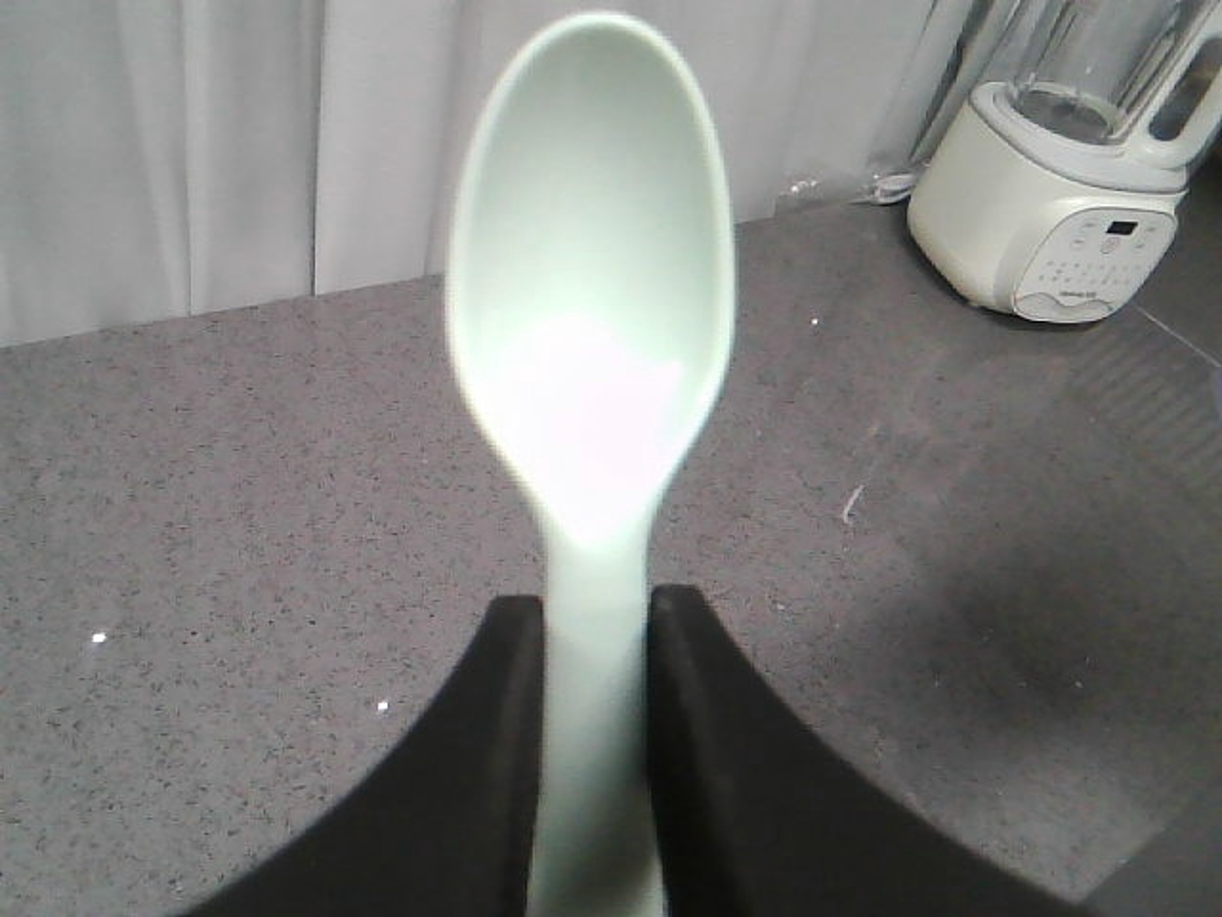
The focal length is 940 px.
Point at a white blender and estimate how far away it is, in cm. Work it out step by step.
Position in the image: (1054, 182)
Edge pixels: (979, 86), (1181, 198)
Size in the image = √((1181 − 979)² + (198 − 86)²) = 231 px
Real size ≈ 21.6 cm
Distance from the camera = focal length × real size / size in the image = 940 × 21.6 / 231 = 87.9 cm
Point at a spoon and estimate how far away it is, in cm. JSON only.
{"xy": [592, 243], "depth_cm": 14.3}
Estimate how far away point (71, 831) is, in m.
0.456
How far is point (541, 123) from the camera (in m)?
0.138
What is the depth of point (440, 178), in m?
0.770
